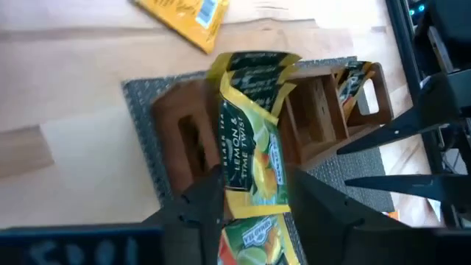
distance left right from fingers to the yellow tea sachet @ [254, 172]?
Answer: 0.002 m to the left
